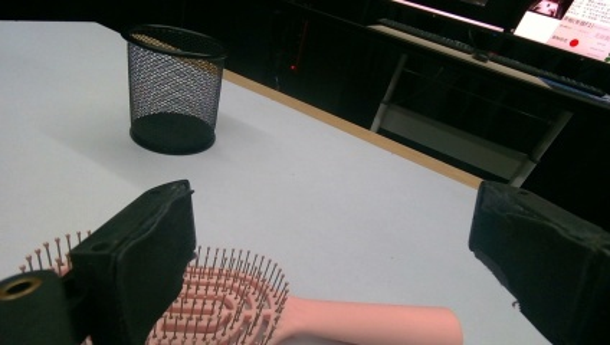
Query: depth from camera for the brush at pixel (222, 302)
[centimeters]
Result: 16.6
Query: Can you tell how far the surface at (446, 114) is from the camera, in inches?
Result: 64.8
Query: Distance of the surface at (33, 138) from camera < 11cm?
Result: No.
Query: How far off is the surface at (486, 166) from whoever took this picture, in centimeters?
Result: 162.4
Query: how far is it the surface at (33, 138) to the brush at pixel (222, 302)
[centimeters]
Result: 23.6
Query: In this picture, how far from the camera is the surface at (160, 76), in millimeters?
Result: 258
